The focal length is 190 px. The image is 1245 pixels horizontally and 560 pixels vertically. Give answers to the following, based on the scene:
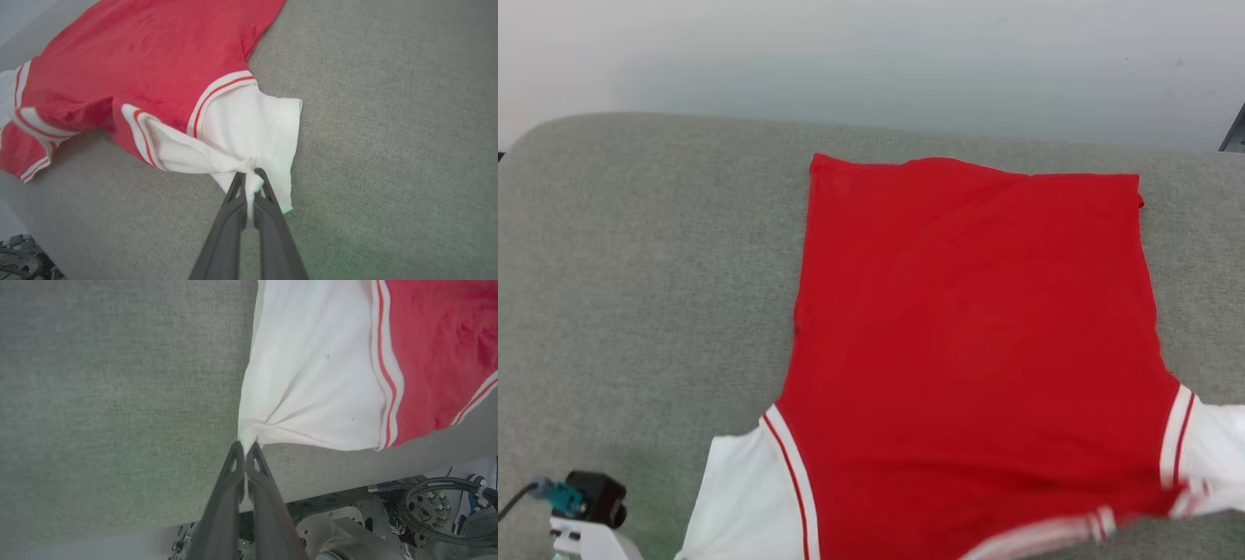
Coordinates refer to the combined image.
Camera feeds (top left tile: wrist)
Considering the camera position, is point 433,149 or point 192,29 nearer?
point 433,149

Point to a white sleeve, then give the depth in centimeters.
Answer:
[249, 127], 13.9 centimeters

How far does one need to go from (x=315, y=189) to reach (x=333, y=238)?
3.1cm

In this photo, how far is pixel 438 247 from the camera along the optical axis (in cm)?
10.5

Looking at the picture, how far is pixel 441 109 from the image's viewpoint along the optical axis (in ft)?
0.449

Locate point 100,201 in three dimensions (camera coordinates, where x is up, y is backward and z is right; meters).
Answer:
(-0.054, -0.164, -0.129)

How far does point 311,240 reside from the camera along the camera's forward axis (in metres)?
0.120

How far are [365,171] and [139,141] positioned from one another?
16.6 centimetres

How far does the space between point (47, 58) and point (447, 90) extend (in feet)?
1.509

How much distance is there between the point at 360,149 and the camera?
5.29 inches

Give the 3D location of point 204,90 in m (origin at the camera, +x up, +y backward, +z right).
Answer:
(0.044, -0.172, -0.040)

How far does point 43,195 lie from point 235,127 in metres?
0.208

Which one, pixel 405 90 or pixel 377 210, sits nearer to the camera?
pixel 377 210

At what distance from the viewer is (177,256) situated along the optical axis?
0.443 ft

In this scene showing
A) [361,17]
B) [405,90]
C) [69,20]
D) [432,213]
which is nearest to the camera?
[432,213]

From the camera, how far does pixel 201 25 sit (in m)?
0.221

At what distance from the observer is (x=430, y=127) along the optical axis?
0.435 feet

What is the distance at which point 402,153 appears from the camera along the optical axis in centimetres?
12.9
